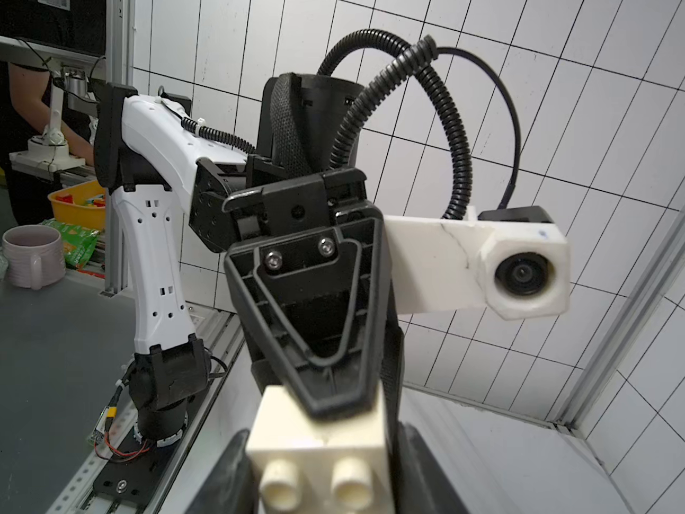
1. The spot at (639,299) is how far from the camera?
71.1 centimeters
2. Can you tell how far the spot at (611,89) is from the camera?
59.7 centimeters
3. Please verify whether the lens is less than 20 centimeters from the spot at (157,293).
no
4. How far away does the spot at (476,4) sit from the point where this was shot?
55.4 centimeters
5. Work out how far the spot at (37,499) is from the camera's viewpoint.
39.9 centimeters
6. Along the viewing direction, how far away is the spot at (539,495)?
63.3 centimeters
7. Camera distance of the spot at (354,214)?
15.4 centimeters
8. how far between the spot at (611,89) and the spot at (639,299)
37.1 centimeters
